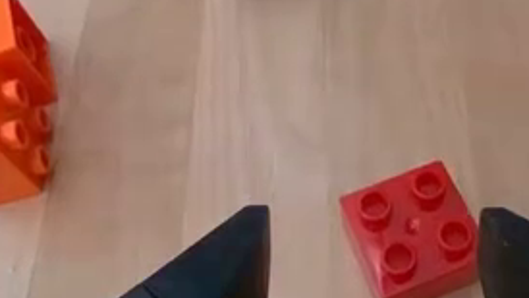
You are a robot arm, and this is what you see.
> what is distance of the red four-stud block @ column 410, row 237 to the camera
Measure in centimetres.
16.9
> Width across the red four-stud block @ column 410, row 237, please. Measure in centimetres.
3.2
